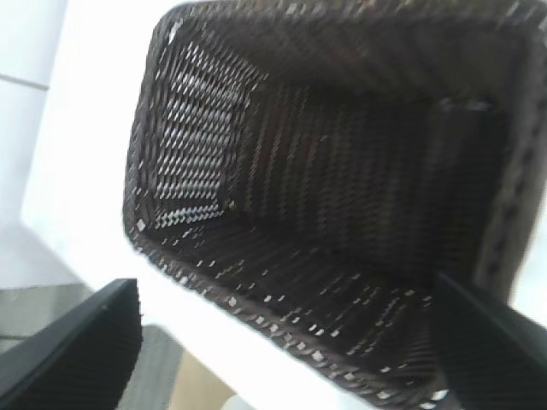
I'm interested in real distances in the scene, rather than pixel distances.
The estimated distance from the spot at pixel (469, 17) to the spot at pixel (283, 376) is 12.7 inches.
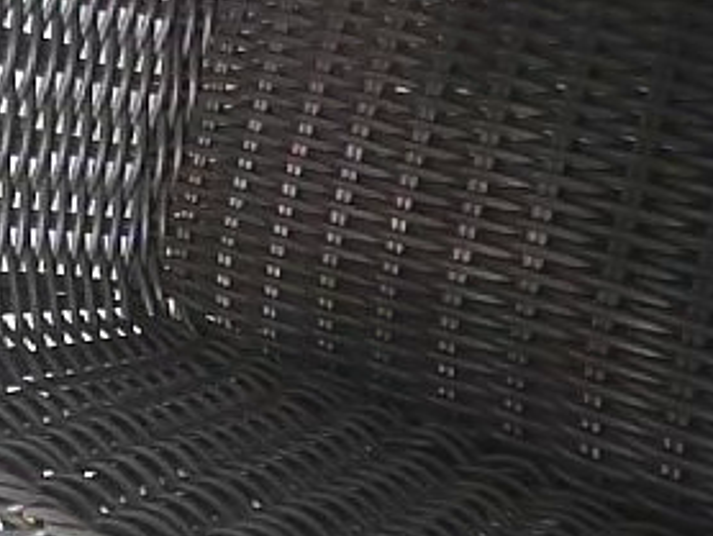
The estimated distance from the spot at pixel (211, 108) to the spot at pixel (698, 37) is 5.8 inches.
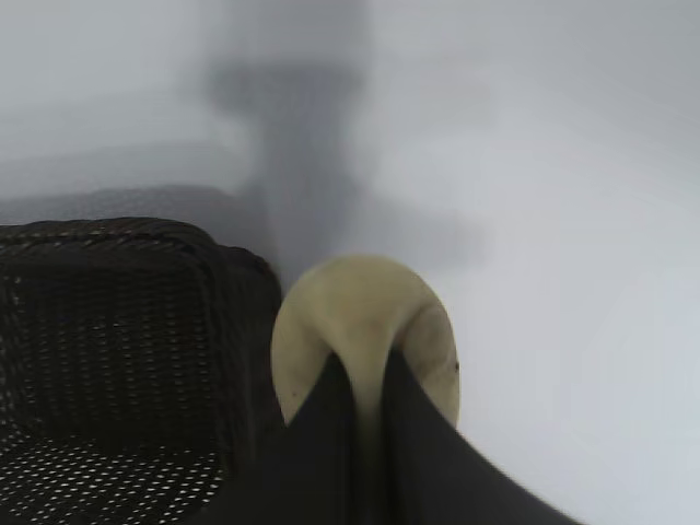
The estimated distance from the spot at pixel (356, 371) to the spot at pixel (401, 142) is 8.5 inches.
